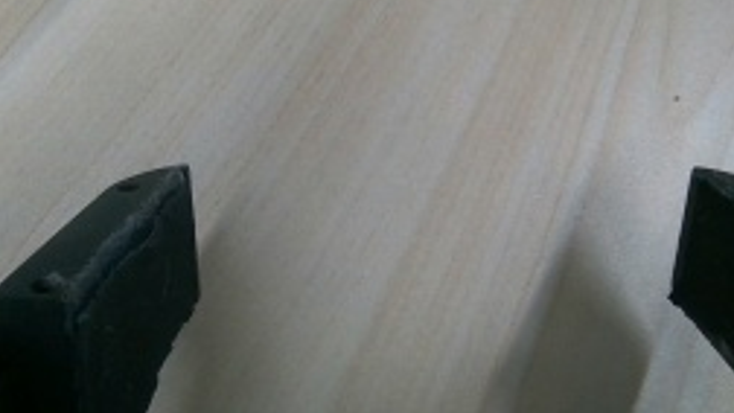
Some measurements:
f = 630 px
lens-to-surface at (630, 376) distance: 11.0 centimeters
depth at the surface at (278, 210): 11.4 centimeters
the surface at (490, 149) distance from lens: 12.0 centimeters
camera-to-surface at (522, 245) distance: 11.5 centimeters
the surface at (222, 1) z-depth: 12.5 centimeters
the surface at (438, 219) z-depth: 11.6 centimeters
